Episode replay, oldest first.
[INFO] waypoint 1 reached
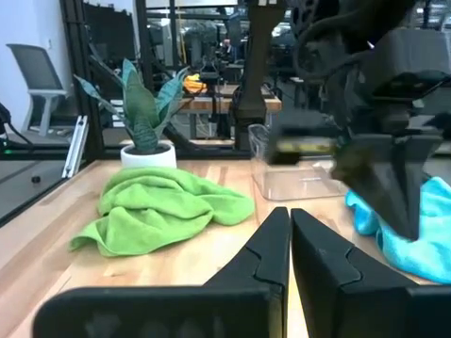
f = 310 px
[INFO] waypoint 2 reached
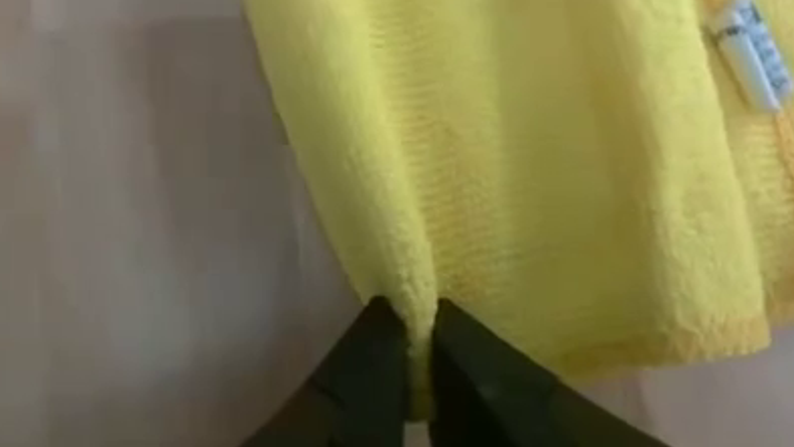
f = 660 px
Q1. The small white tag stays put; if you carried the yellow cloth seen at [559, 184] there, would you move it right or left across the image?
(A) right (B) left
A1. (A)

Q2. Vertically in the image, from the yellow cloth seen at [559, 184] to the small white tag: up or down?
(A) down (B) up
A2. (B)

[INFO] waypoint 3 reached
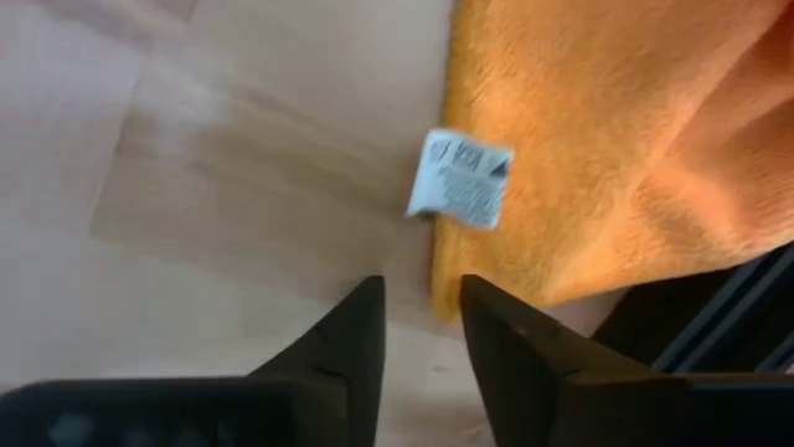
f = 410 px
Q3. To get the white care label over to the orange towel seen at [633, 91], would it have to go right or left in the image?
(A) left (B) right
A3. (B)

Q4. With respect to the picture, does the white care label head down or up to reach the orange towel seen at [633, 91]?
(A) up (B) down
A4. (A)

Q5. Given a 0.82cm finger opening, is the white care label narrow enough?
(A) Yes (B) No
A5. (B)

